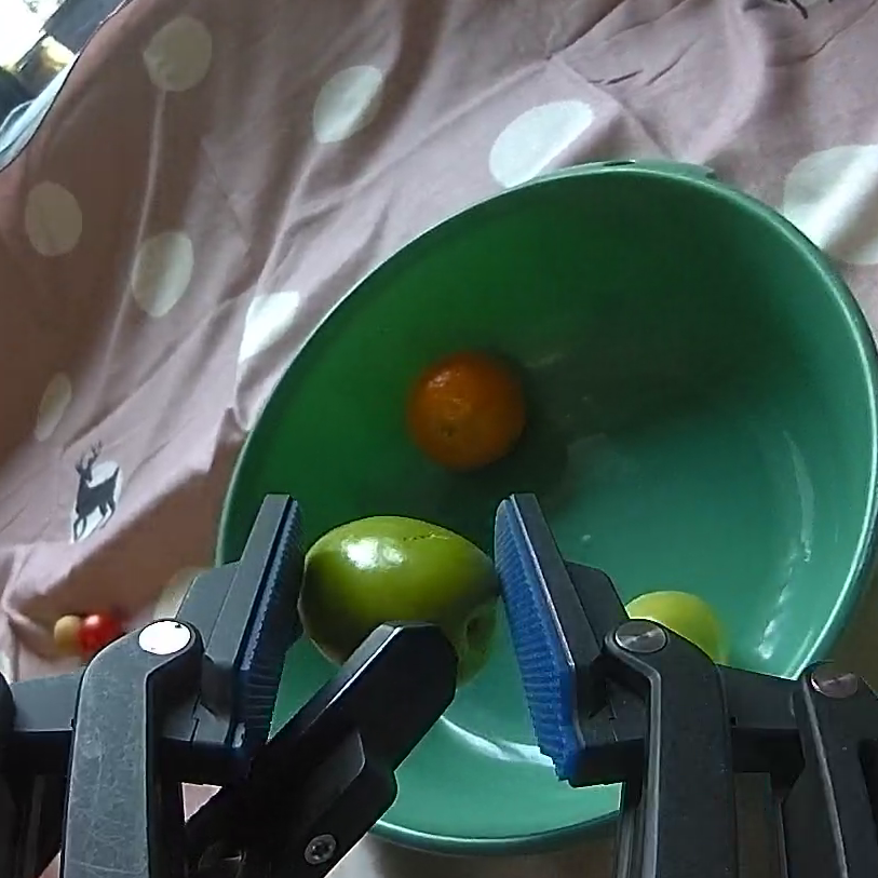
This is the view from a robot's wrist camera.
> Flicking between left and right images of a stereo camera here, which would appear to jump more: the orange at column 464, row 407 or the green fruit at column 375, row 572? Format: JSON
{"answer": "the green fruit"}
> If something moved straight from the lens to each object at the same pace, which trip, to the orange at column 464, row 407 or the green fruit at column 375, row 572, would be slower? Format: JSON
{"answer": "the orange"}
